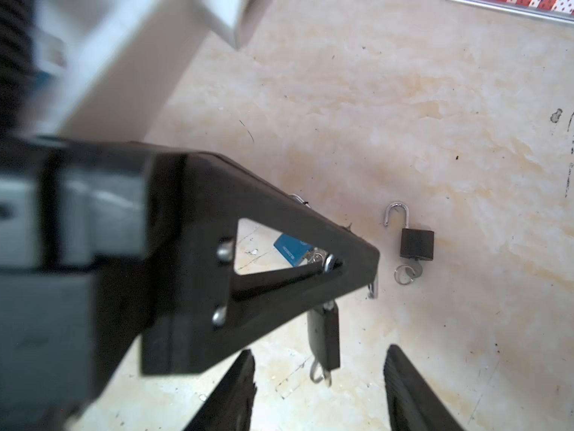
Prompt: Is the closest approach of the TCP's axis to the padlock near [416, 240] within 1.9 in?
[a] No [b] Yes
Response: a

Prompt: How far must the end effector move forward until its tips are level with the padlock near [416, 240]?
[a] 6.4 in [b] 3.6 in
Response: a

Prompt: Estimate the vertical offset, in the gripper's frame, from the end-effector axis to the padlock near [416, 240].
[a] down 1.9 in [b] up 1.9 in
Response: a

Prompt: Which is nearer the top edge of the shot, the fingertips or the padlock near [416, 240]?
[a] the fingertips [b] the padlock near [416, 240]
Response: b

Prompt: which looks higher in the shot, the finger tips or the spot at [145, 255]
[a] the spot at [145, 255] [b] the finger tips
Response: a

